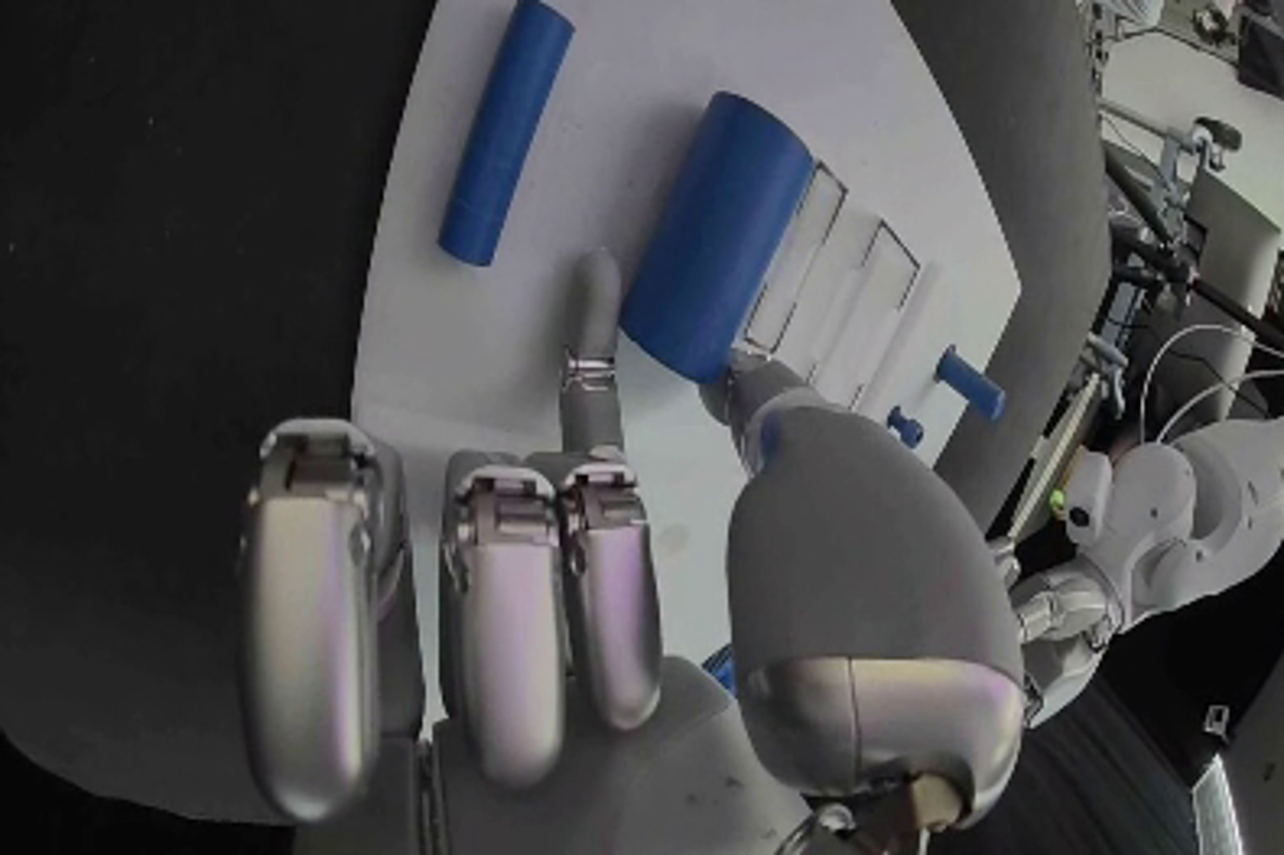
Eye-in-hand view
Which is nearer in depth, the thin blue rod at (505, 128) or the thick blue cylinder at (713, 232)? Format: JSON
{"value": "thin blue rod"}

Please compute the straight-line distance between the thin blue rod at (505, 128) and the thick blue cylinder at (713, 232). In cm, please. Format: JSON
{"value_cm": 5.5}

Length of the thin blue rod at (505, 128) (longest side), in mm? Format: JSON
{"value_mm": 50}

